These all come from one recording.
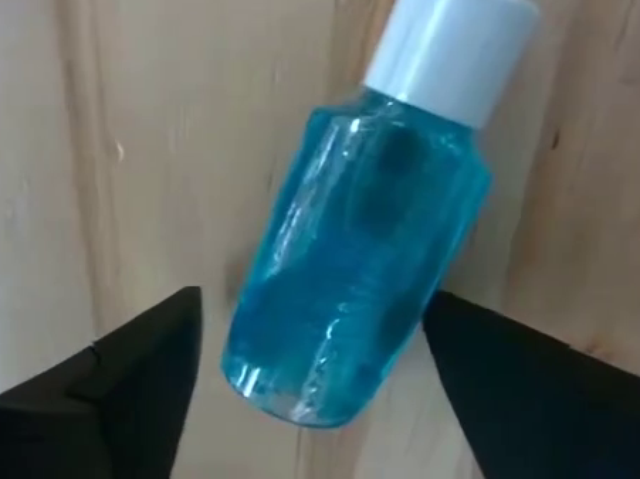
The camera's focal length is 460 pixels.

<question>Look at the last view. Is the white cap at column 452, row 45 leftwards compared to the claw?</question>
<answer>no</answer>
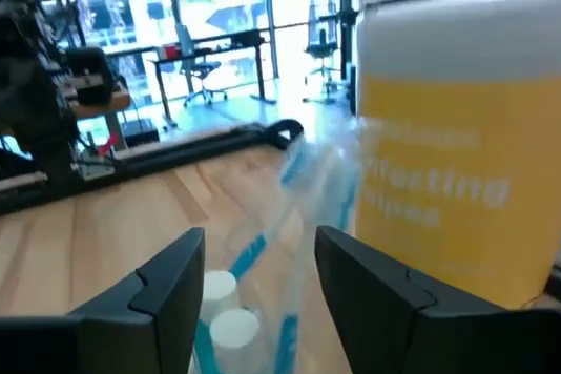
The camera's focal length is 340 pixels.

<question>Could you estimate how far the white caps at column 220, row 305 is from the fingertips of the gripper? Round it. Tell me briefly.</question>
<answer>3 inches.</answer>
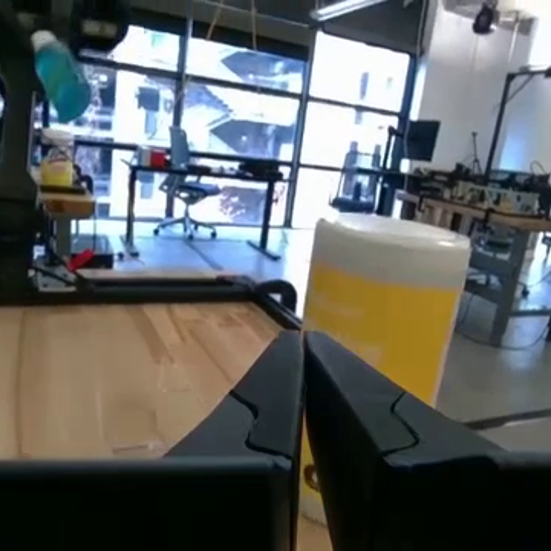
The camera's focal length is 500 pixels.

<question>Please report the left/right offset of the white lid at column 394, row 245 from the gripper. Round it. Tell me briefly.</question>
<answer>3 inches to the right.</answer>
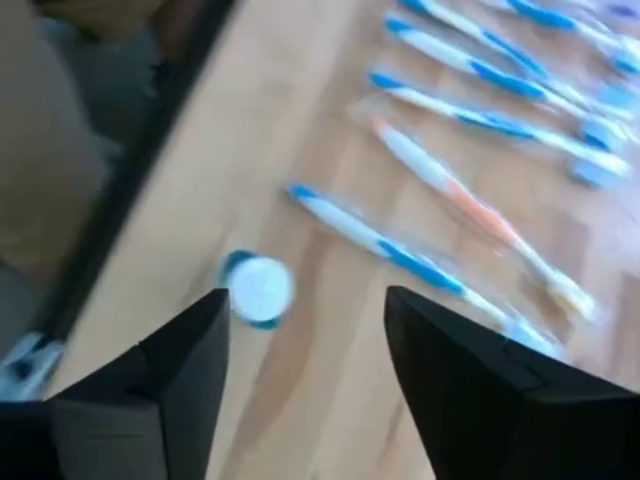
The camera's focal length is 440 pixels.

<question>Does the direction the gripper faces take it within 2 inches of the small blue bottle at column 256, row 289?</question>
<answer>yes</answer>
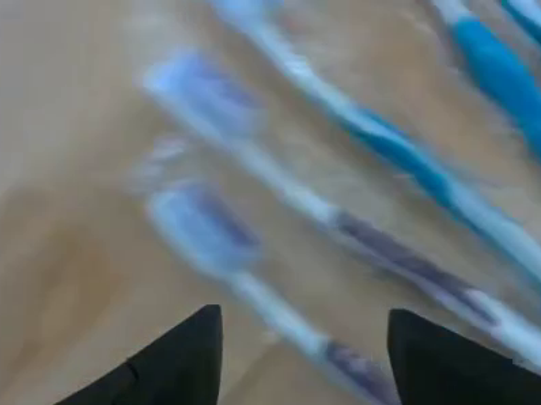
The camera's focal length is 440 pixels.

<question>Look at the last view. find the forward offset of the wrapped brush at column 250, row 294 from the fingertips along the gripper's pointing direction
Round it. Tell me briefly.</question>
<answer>Approximately 3 inches.</answer>
